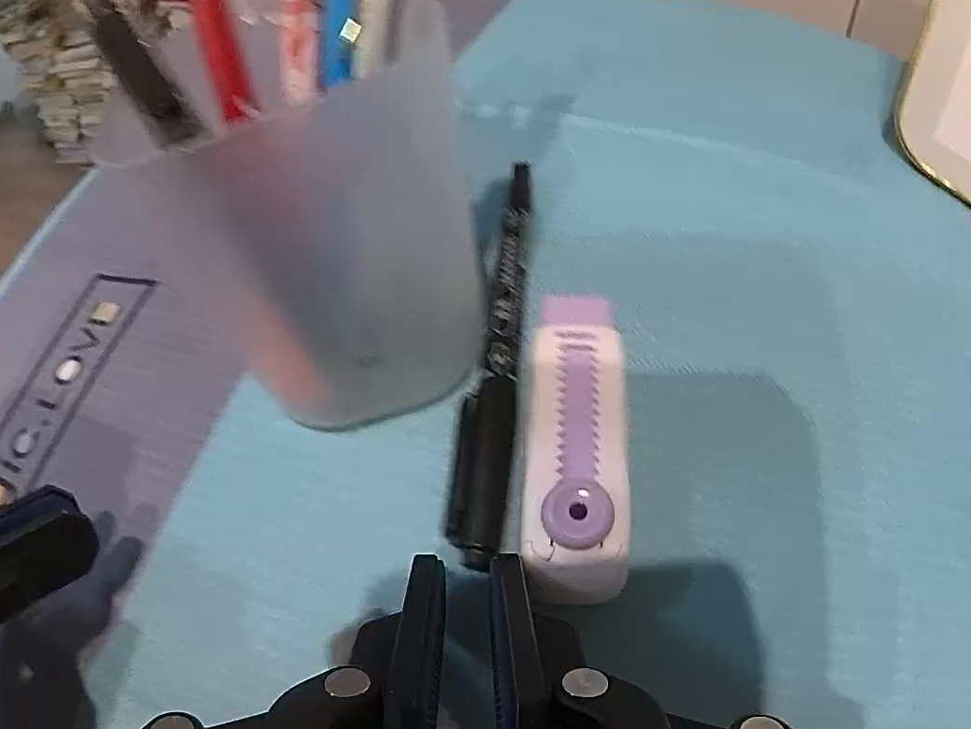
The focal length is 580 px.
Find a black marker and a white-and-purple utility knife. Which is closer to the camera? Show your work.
Black marker: at (495, 364), depth ~ 15.0 cm
White-and-purple utility knife: at (576, 447), depth ~ 12.6 cm
Comparison: 12.6 < 15.0
Closer: white-and-purple utility knife
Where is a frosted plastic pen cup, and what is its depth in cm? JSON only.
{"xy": [346, 260], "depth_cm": 10.1}
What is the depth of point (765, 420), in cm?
14.1
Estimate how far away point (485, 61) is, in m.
0.237
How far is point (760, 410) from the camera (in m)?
0.143
